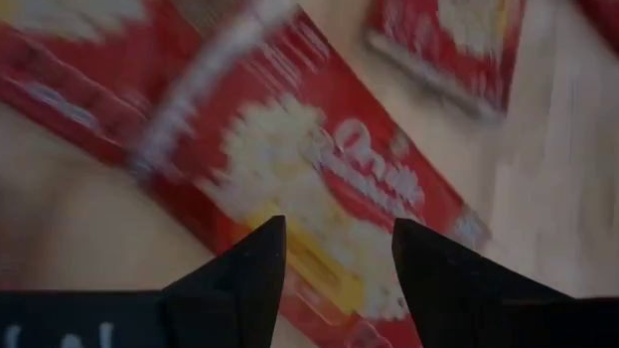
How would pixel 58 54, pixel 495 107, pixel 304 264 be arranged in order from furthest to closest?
1. pixel 495 107
2. pixel 304 264
3. pixel 58 54

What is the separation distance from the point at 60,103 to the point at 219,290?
3.25 inches

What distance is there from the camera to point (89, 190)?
0.114 m

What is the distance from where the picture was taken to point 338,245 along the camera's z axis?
0.133 m

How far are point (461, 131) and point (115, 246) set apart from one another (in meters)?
0.187

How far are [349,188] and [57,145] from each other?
109 millimetres

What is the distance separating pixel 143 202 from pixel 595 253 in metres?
0.310

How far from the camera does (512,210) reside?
20.6cm

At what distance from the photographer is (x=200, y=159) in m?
0.116

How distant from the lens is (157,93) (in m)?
0.112

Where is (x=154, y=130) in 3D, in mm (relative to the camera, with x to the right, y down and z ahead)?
(-53, -15, 111)

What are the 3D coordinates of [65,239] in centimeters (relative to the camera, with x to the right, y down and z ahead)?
(-8.3, 2.2, 11.0)

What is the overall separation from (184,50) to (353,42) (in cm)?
8.7

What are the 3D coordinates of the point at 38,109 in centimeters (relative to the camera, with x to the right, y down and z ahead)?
(-8.2, -1.9, 9.7)

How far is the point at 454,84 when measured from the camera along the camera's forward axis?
17.8 centimetres

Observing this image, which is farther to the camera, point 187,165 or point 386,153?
point 386,153

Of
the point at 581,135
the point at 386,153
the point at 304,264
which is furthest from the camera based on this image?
the point at 581,135

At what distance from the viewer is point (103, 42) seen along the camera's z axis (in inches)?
4.15

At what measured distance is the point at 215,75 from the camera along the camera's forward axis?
123 mm

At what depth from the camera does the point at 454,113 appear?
190mm

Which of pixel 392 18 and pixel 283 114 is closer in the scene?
pixel 283 114

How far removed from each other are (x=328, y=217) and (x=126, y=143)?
7.8 centimetres

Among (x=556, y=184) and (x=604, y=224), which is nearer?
(x=556, y=184)
